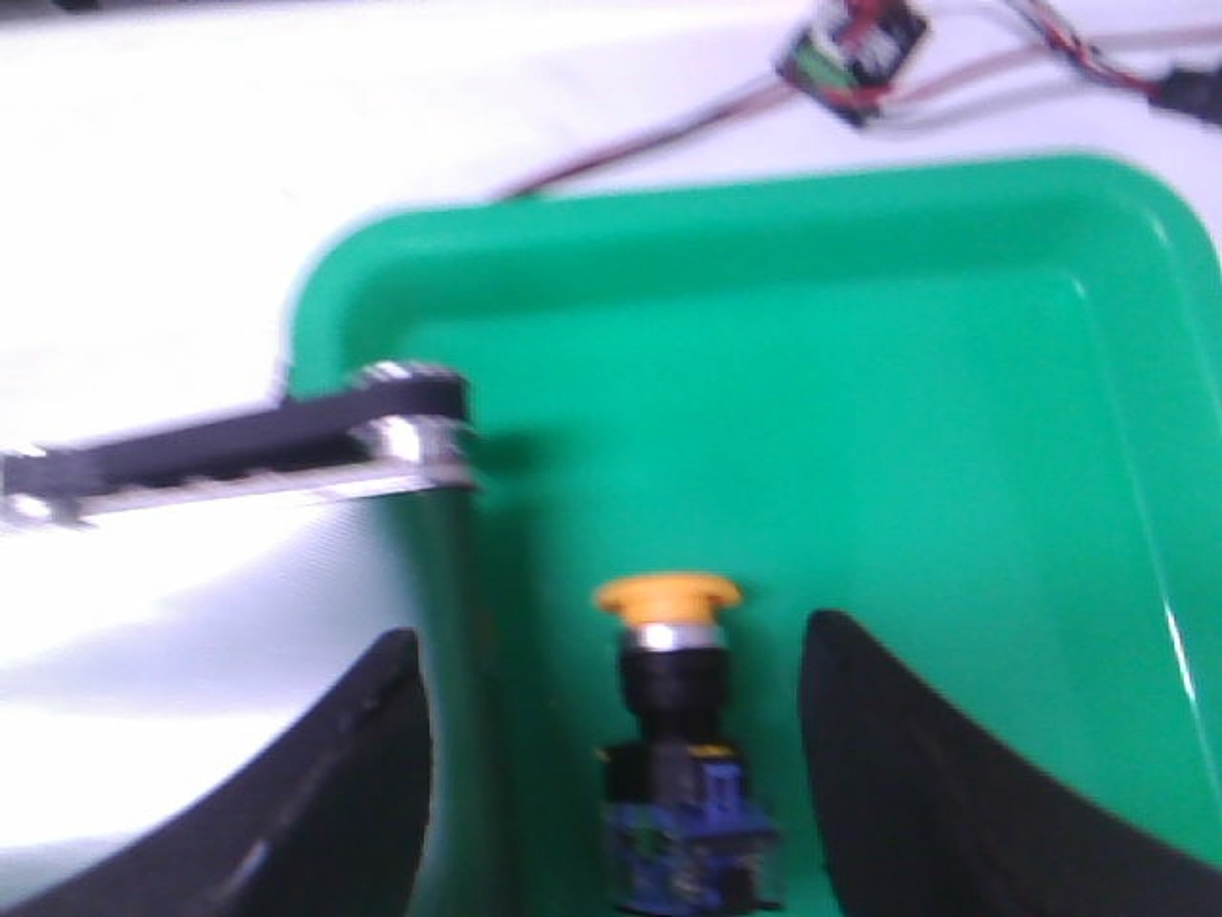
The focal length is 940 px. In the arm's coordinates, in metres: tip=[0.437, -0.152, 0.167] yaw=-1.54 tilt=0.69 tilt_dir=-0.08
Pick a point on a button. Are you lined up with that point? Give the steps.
Button: pixel (671, 736)
Spot straight below the gripper: (579, 727)
Gap right in the image ≈ 0.021 m
Gap up in the image ≈ -0.004 m
Image right, in the arm's axes = (cos(yaw), sin(yaw)) = (cos(-1.54), sin(-1.54)) = (0.031, -1.000)
Image up, in the arm's axes = (-sin(yaw), cos(yaw)) = (1.000, 0.031)
Move = gap right · image right + gap up · image up = 0.021 · (0.031, -1.000) + (-0.004) · (1.000, 0.031) = (-0.003, -0.021) m
Target = tip + move = (0.437, -0.152) + (-0.003, -0.021) = (0.434, -0.173) m
Length of the move = √((-0.003)² + (-0.021)²) = 0.021 m
Lined up (within 0.02 m)? 0.021 ≥ 0.02, so no
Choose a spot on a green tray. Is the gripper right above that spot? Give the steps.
Green tray: pixel (957, 440)
Spot straight below the gripper: (579, 727)
Gap right in the image ≈ 0.117 m
Gap up in the image ≈ 0.081 m
Image right, in the arm's axes = (cos(yaw), sin(yaw)) = (cos(-1.54), sin(-1.54)) = (0.031, -1.000)
Image up, in the arm's axes = (-sin(yaw), cos(yaw)) = (1.000, 0.031)
Move = gap right · image right + gap up · image up = 0.117 · (0.031, -1.000) + 0.081 · (1.000, 0.031) = (0.085, -0.114) m
Target = tip + move = (0.437, -0.152) + (0.085, -0.114) = (0.522, -0.266) m
Length of the move = √(0.085² + (-0.114)²) = 0.142 m
Lined up (within 0.02 m)? 0.142 ≥ 0.02, so no
